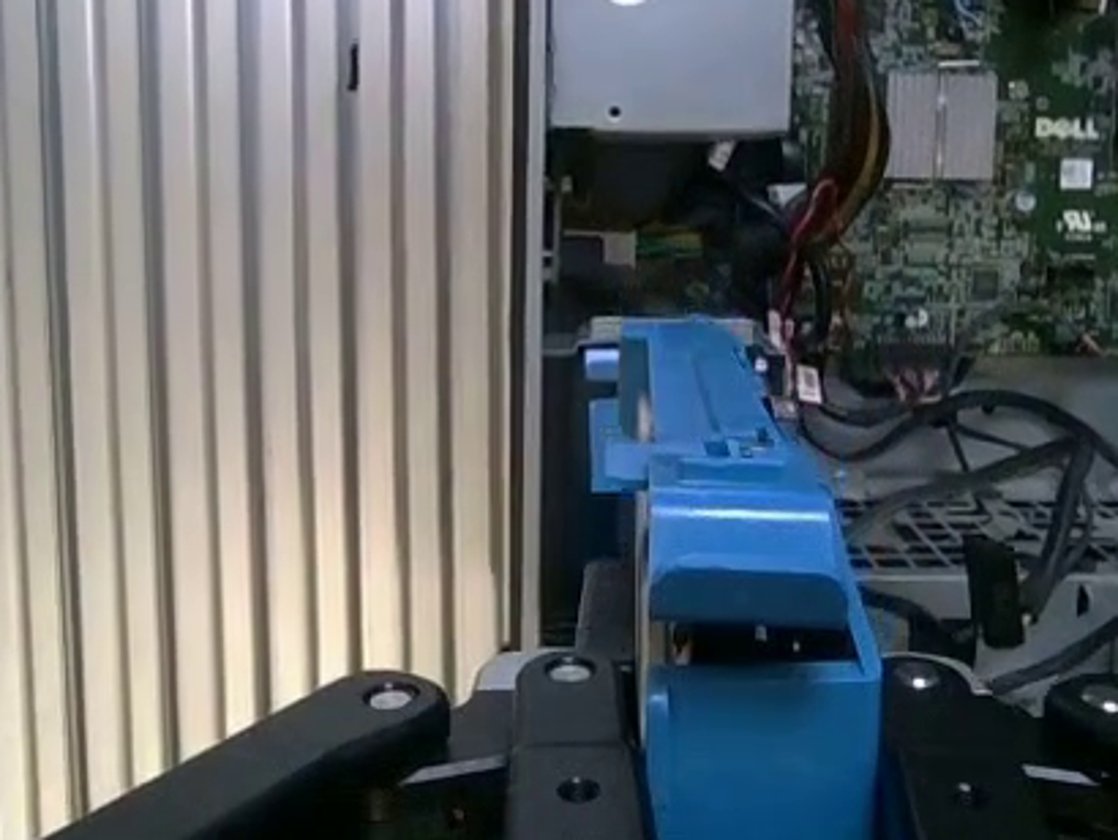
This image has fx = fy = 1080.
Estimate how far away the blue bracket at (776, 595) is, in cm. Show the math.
Physical span ≈ 2.1 cm
Edges: (646, 620), (855, 581)
Apparent span = sqrt((855 - 646)^2 + (620 - 581)^2) = 213 px
Depth = focal length * physical span / apparent span = 1080 * 2.1 / 213 = 10.6 cm
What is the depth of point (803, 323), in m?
0.411
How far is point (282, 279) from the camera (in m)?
0.455
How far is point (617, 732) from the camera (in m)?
0.102
